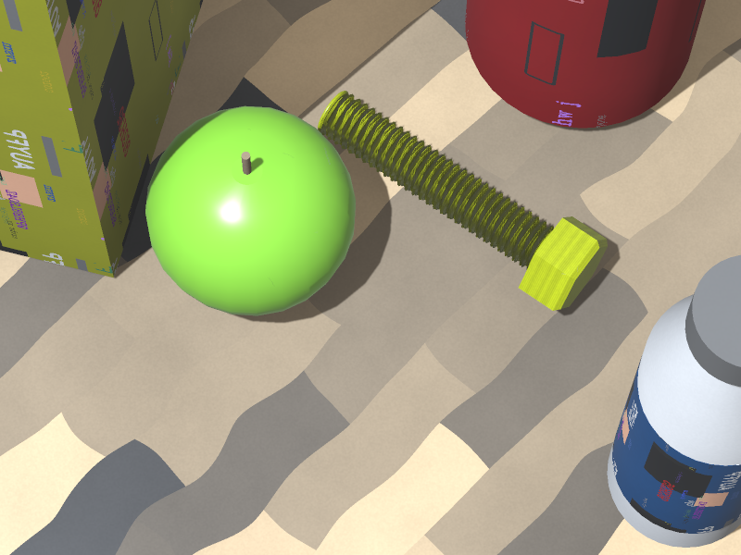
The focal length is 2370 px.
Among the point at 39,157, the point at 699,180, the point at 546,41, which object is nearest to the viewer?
the point at 39,157

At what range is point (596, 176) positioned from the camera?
2.408 feet

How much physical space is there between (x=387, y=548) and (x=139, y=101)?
150 mm

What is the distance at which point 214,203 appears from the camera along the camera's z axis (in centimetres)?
66.9

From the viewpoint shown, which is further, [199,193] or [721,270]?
[199,193]

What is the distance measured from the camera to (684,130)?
2.428 ft

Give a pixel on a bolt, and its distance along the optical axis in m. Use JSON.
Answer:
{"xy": [470, 203], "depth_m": 0.710}

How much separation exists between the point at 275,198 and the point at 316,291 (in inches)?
1.60

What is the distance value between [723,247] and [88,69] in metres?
0.216

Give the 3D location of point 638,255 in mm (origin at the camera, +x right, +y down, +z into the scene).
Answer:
(82, -7, 724)

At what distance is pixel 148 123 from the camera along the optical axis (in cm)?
71.5

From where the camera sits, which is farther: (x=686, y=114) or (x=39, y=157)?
(x=686, y=114)

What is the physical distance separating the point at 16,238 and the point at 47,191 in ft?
0.148

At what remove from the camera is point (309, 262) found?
678mm

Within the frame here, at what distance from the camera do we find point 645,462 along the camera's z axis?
0.643 metres

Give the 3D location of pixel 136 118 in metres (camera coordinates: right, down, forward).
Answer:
(-0.069, -0.047, 0.695)

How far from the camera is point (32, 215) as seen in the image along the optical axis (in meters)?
0.688

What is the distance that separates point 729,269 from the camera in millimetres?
579
